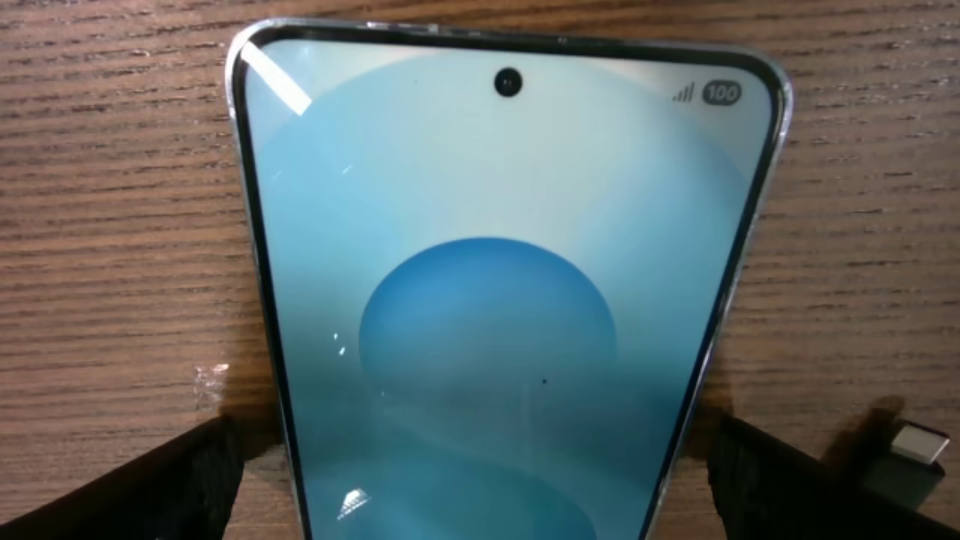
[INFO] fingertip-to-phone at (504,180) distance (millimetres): 55
